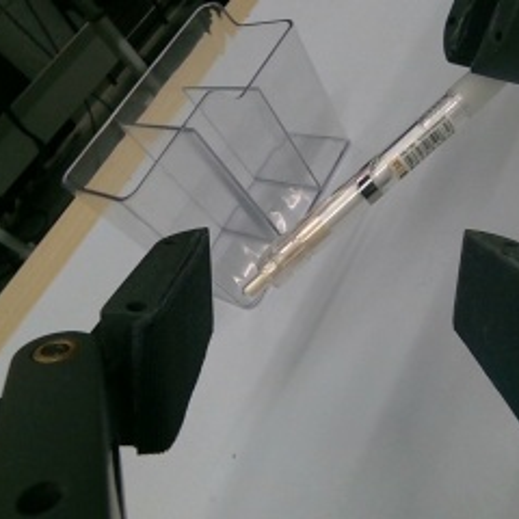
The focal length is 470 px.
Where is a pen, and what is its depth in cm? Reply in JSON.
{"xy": [472, 91], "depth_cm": 14.5}
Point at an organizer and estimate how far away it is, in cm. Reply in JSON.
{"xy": [215, 152], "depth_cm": 21.2}
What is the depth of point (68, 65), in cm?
151.7
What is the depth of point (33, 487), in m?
0.05
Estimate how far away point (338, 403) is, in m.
0.21
